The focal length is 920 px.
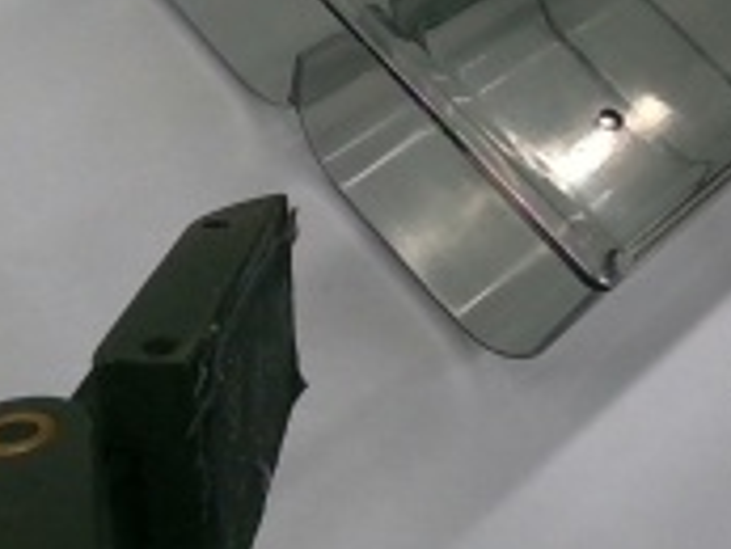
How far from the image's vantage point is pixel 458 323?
15.4 cm

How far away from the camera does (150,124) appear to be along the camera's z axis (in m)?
0.161

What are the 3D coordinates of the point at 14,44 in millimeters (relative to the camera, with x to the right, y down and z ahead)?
(-61, -41, 164)

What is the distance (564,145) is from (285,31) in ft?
0.196

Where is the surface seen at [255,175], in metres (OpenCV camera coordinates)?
(-0.019, -0.017, 0.160)

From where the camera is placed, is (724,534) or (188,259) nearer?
(188,259)

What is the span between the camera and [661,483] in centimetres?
14.9

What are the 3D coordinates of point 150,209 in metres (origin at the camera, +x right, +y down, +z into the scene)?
(-0.035, -0.011, 0.155)

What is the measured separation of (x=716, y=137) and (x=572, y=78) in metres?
0.031

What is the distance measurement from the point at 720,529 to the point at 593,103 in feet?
0.268

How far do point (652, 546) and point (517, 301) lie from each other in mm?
48

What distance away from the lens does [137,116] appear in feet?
0.530

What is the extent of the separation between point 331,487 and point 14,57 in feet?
0.304

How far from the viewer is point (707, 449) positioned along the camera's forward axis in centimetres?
15.2

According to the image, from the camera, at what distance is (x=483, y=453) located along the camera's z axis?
0.146 m

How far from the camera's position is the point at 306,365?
14.7 centimetres

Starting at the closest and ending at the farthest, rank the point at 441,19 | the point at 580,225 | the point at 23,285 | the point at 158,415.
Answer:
the point at 158,415, the point at 580,225, the point at 23,285, the point at 441,19

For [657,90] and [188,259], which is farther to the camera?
[657,90]

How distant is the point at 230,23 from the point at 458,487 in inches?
3.35

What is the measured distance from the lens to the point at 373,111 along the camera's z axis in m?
0.131

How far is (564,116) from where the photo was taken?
0.568 feet

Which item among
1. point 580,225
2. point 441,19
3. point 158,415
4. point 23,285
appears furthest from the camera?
point 441,19

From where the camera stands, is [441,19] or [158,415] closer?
[158,415]
